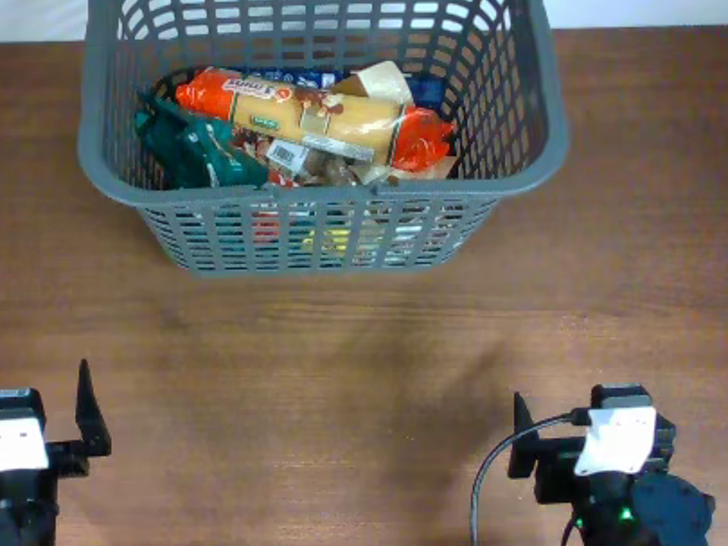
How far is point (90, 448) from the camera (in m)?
0.748
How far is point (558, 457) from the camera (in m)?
0.710
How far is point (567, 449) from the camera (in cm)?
71.4
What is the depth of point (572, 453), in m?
0.711
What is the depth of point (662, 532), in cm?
58.4
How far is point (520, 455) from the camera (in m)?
0.732
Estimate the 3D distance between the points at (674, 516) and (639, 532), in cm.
2.8
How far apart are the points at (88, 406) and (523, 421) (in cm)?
39.2
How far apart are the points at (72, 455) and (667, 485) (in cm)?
47.3
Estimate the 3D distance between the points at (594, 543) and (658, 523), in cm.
9.4
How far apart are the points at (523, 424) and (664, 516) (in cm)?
16.6
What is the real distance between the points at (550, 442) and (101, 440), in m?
0.398
